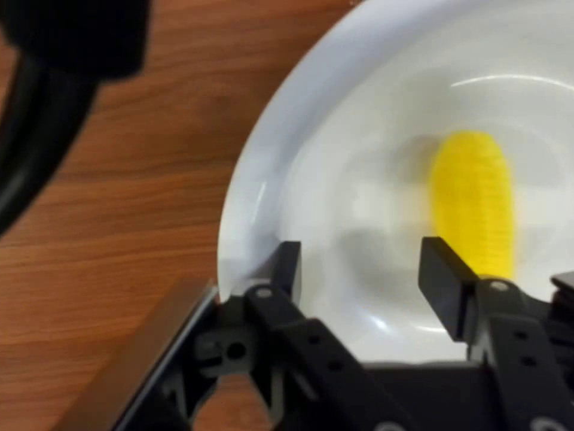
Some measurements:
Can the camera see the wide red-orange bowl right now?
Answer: Nope
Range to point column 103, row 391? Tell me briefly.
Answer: 0.088 m, roughly.
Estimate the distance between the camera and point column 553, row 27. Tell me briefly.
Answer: Maybe 0.168 m.
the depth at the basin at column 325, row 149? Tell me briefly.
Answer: About 0.183 m from the camera.
